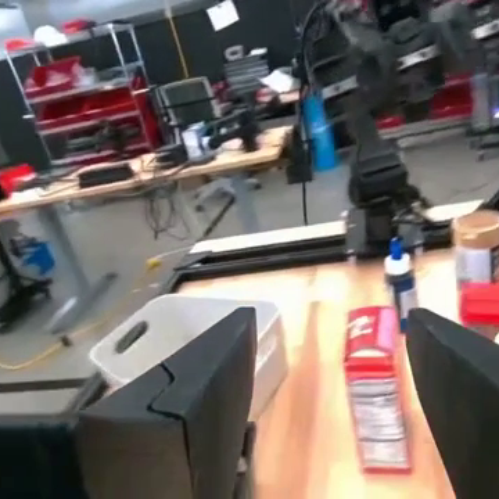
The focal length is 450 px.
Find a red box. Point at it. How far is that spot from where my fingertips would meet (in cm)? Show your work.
Where the fingertips would meet: at (335, 332), depth ~ 11.0 cm
Red box: at (370, 384), depth ~ 33.5 cm
Ahead = object depth - fingertip depth = 33.5 - 11.0 = 22.5 cm
Right of the fingertips ~ 4.8 cm
Down from the fingertips ~ 7.9 cm
Distance = sqrt(ahead**2 + right**2 + down**2) = sqrt(22.5**2 + 4.8**2 + 7.9**2) = 24.3 cm
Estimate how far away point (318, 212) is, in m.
3.404
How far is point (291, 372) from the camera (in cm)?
52.6
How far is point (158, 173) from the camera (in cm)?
212.4
